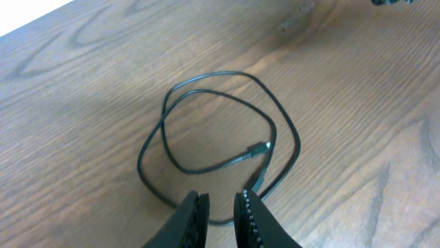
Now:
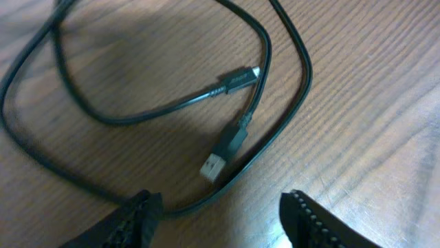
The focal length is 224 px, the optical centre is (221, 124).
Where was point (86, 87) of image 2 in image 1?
[177, 153]
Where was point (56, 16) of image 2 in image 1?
[162, 116]
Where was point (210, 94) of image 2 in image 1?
[243, 158]
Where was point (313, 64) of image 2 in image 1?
[302, 139]
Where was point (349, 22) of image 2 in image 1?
[324, 114]
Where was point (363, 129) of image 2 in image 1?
[334, 178]
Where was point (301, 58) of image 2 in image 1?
[294, 136]
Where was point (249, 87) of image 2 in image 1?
[264, 153]
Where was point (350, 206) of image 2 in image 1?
[328, 225]
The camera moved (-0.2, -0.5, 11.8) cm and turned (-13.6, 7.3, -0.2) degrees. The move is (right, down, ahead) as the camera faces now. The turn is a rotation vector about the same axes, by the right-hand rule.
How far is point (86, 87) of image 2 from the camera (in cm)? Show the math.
Same point in image 1: (177, 153)
Lens distortion: small
With the camera's turn undone = (177, 153) rotated by (13.6, -7.3, 0.2) degrees = (146, 99)
Shift in x = 146 - 86 = 60 px
Pixels from centre = 146 - 221 = -75 px
Depth = (focal length · move right - pixels from centre · move ahead) / shift = (224 · (-0.2) - (-75) · 11.8) / 60 = (-44.8 - (-885)) / 60 = 840.2 / 60 = 14.0 cm
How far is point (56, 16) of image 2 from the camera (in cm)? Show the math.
Same point in image 1: (162, 116)
Lens distortion: small
With the camera's turn undone = (162, 116) rotated by (13.6, -7.3, 0.2) degrees = (127, 59)
Shift in x = 127 - 56 = 71 px
Pixels from centre = 127 - 221 = -94 px
Depth = (focal length · move right - pixels from centre · move ahead) / shift = (224 · (-0.2) - (-94) · 11.8) / 71 = (-44.8 - (-1109.2)) / 71 = 1064.4 / 71 = 15.0 cm
